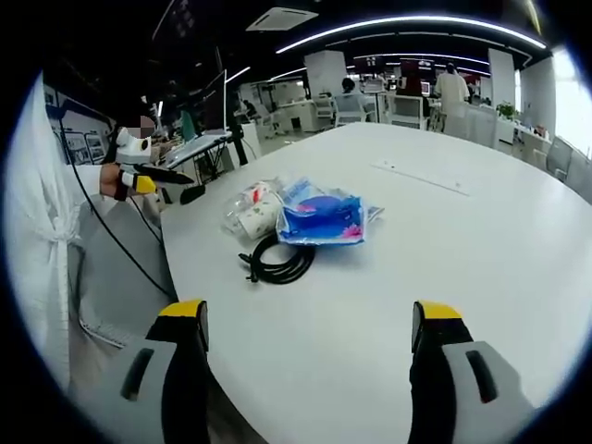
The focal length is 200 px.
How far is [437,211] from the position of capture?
0.327 metres

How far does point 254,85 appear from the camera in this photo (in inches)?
187.52

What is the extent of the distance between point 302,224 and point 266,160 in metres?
0.505

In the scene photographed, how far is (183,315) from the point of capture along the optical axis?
0.078 meters

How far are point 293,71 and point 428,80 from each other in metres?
4.198

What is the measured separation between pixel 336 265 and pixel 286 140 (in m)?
4.147

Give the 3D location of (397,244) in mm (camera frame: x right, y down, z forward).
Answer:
(147, 46, 287)

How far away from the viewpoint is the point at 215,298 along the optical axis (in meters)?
0.259

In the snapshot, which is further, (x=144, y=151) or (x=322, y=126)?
(x=322, y=126)

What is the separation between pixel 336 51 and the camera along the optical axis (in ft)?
13.381

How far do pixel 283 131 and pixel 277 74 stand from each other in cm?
220.2

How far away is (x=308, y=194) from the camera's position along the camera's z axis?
43.2 cm

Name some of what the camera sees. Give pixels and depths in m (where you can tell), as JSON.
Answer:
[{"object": "coiled black cable", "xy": [277, 263]}, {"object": "tipped paper cup", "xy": [255, 219], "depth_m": 0.330}, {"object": "white table", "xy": [445, 249], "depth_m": 0.254}, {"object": "blue plastic packet", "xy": [319, 215], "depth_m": 0.302}]

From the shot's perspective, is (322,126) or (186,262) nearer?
(186,262)

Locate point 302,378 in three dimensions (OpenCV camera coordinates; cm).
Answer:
(-0.4, 17.3, 15.5)

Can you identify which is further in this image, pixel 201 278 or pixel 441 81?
pixel 441 81

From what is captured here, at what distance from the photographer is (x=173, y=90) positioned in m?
1.034

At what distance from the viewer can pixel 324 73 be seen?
4.590 m
